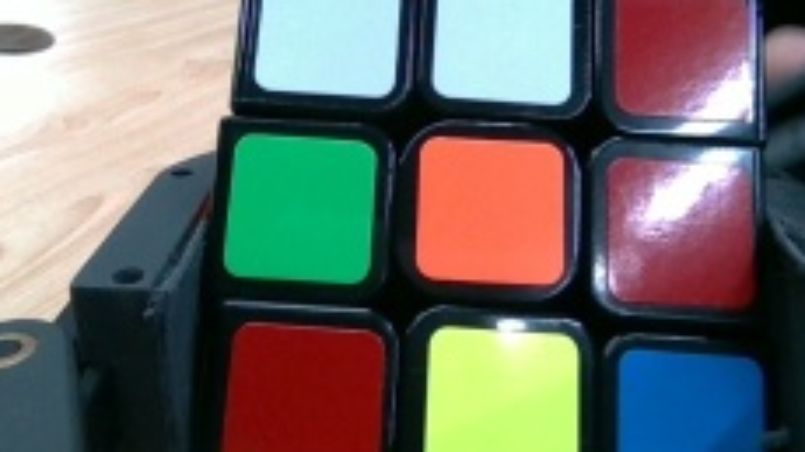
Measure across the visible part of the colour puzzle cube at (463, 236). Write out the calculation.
Actual size: about 5.9 cm
Edges: (213, 222), (754, 253)
Size in the image = sqrt((754 - 213)^2 + (253 - 222)^2) = 542 px
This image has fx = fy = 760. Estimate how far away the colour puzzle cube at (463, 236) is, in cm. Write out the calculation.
Depth = focal length * actual size / size in the image = 760 * 5.9 / 542 = 8.3 cm
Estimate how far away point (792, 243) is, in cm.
7.7
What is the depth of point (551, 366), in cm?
8.0
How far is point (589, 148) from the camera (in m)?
0.09
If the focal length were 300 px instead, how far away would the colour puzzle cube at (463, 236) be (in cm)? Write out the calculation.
Depth = focal length * actual size / size in the image = 300 * 5.9 / 542 = 3.3 cm
